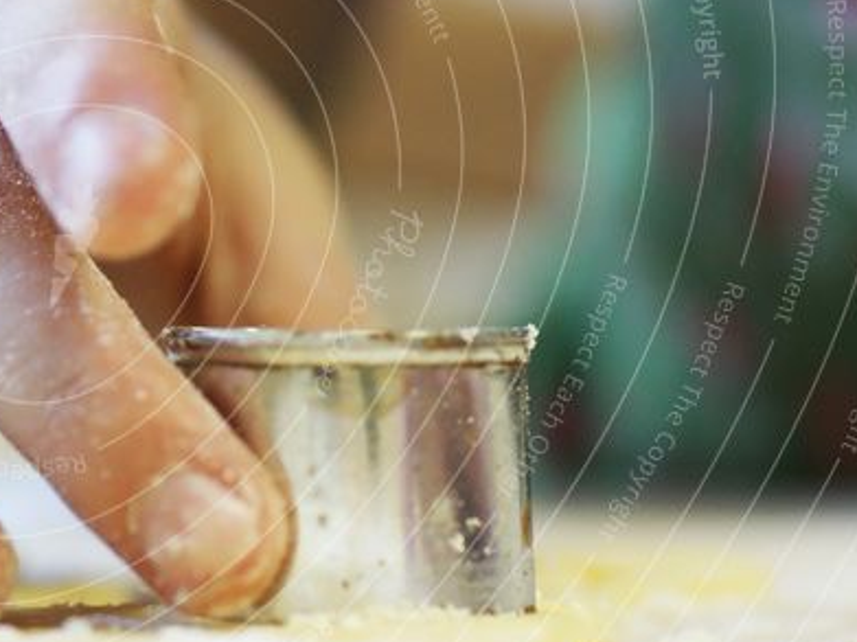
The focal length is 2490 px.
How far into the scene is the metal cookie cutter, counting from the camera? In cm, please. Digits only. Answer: 29.2
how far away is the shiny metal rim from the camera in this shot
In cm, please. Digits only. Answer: 28.9
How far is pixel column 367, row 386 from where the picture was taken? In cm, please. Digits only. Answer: 29.1
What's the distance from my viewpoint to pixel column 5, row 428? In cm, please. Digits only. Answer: 29.5
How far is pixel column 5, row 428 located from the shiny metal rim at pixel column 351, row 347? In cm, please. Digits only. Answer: 4.2
